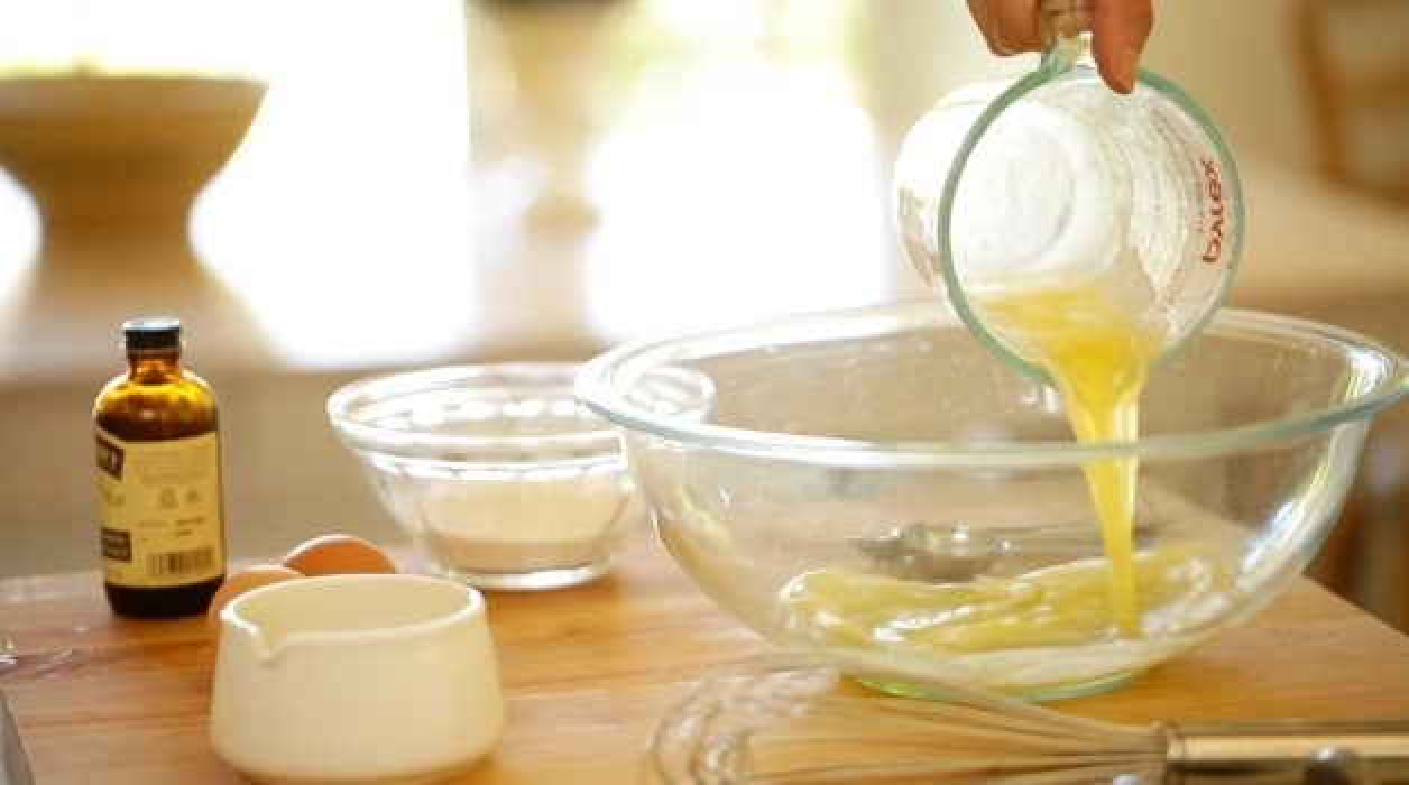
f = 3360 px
What's the grasp width for the brown glass bottle near (158, 478)? I need it in feet.
0.2 feet

Tell me the width of the small glass bowl near (492, 472) in the real world. I need it in feet.
0.5 feet

Tell me the distance from the camera to the brown egg near (337, 555). I need it in feet.
5.1 feet

